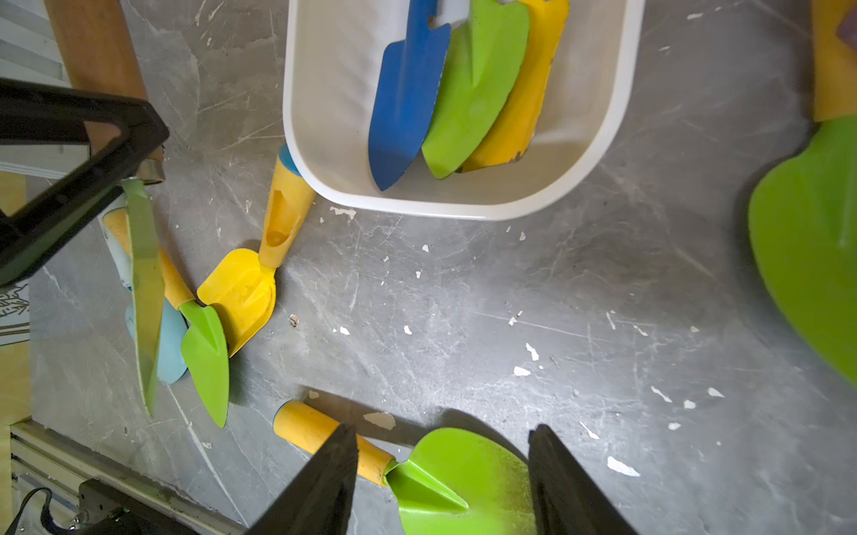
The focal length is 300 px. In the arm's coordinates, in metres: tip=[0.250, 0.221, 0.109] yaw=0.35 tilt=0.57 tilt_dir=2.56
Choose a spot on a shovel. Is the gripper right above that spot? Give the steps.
Shovel: pixel (459, 485)
Spot straight below the gripper: (493, 351)
Offset right in the picture ≈ -0.016 m
Offset up in the picture ≈ -0.072 m
Picture right, in the arm's axes = (cos(yaw), sin(yaw)) = (cos(0.35), sin(0.35)) = (0.939, 0.343)
Picture up, in the arm's axes = (-sin(yaw), cos(yaw)) = (-0.343, 0.939)
Move = offset right × picture right + offset up × picture up = -0.016 × (0.939, 0.343) + (-0.072) × (-0.343, 0.939) = (0.010, -0.073) m
Target = tip + move = (0.250, 0.221) + (0.010, -0.073) = (0.260, 0.148) m
Distance to move = √(0.010² + (-0.073)²) = 0.074 m
Lined up (within 0.02 m)? 0.074 ≥ 0.02, so no
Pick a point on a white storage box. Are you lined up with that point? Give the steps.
White storage box: pixel (340, 32)
Spot straight below the gripper: (493, 351)
Offset right in the picture ≈ -0.087 m
Offset up in the picture ≈ 0.182 m
Picture right, in the arm's axes = (cos(yaw), sin(yaw)) = (cos(0.35), sin(0.35)) = (0.939, 0.343)
Picture up, in the arm's axes = (-sin(yaw), cos(yaw)) = (-0.343, 0.939)
Move = offset right × picture right + offset up × picture up = -0.087 × (0.939, 0.343) + 0.182 × (-0.343, 0.939) = (-0.144, 0.141) m
Target = tip + move = (0.250, 0.221) + (-0.144, 0.141) = (0.106, 0.362) m
Distance to move = √((-0.144)² + 0.141²) = 0.202 m
Lined up (within 0.02 m)? 0.202 ≥ 0.02, so no
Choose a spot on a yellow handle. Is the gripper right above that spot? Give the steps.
Yellow handle: pixel (301, 424)
Spot straight below the gripper: (493, 351)
Offset right in the picture ≈ -0.134 m
Offset up in the picture ≈ -0.059 m
Picture right, in the arm's axes = (cos(yaw), sin(yaw)) = (cos(0.35), sin(0.35)) = (0.939, 0.343)
Picture up, in the arm's axes = (-sin(yaw), cos(yaw)) = (-0.343, 0.939)
Move = offset right × picture right + offset up × picture up = -0.134 × (0.939, 0.343) + (-0.059) × (-0.343, 0.939) = (-0.106, -0.101) m
Target = tip + move = (0.250, 0.221) + (-0.106, -0.101) = (0.144, 0.120) m
Distance to move = √((-0.106)² + (-0.101)²) = 0.146 m
Lined up (within 0.02 m)? 0.146 ≥ 0.02, so no
